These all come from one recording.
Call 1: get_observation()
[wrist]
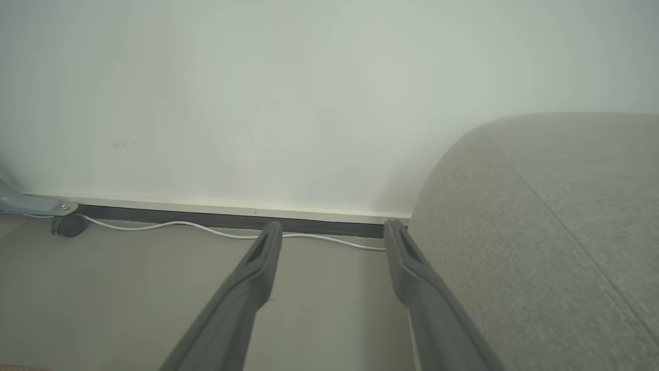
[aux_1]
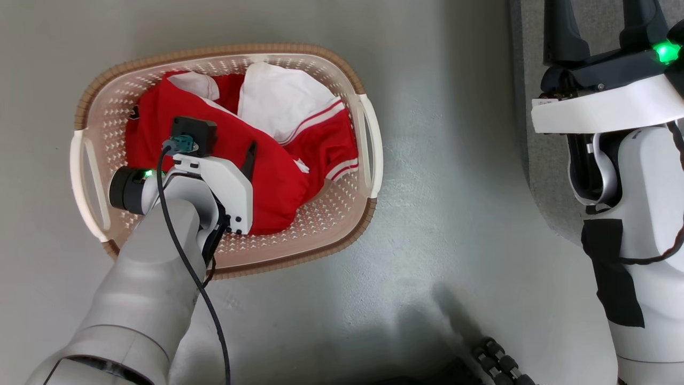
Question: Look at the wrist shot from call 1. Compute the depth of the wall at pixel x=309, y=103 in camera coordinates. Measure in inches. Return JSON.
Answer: {"estimate_in": 16.3}

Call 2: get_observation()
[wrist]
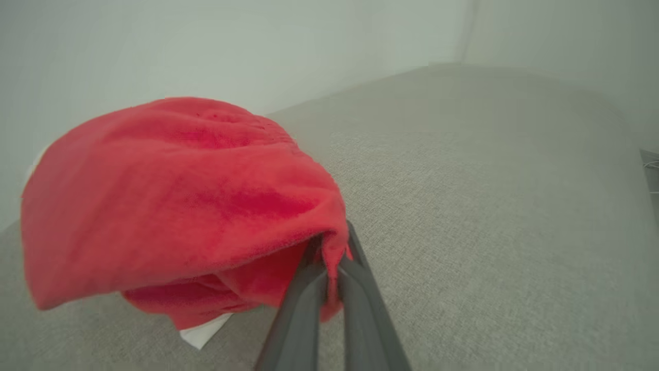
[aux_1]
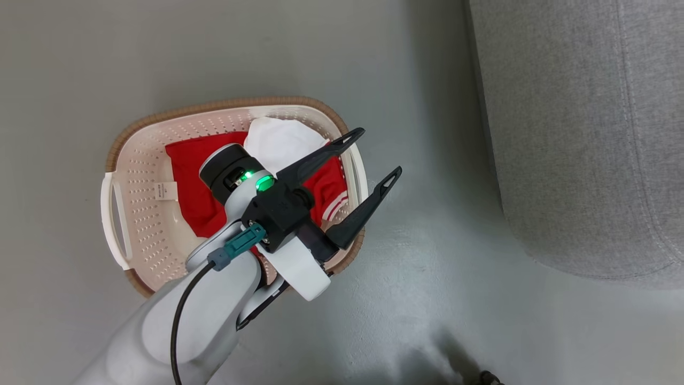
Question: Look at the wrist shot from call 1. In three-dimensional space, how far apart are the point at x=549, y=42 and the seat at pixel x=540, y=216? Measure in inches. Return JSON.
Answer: {"estimate_in": 12.9}

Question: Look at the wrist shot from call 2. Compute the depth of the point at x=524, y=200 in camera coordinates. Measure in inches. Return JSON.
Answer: {"estimate_in": 8.1}

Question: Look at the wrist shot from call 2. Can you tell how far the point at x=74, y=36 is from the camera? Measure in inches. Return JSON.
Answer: {"estimate_in": 12.5}

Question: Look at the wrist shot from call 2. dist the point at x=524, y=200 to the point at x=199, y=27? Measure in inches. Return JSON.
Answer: {"estimate_in": 20.6}

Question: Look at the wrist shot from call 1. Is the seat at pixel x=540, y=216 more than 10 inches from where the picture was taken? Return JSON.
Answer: {"estimate": false}

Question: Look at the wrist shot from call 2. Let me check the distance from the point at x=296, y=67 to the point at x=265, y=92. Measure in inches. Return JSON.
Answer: {"estimate_in": 3.8}

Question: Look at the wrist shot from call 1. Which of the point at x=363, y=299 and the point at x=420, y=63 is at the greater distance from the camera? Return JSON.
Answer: {"estimate": "point at x=363, y=299"}

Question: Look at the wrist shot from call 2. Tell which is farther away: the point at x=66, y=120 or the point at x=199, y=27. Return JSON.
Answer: {"estimate": "point at x=199, y=27"}

